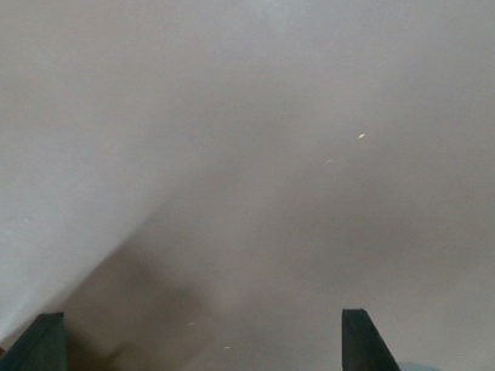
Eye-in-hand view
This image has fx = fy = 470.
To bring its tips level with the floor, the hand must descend 0.375 m.
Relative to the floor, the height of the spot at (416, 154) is 0.000 m.
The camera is 0.521 m above the floor.
